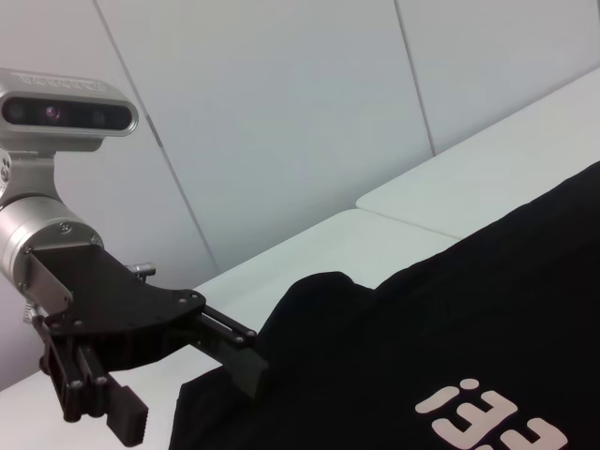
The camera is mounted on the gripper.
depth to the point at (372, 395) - 17.5 inches
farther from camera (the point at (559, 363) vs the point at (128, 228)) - the point at (128, 228)
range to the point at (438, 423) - 15.8 inches
